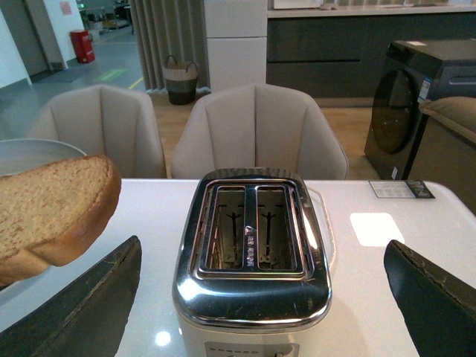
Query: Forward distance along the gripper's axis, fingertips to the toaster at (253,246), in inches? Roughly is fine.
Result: The toaster at (253,246): 6 in.
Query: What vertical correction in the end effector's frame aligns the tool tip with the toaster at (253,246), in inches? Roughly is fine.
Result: You'd move 6 in down.
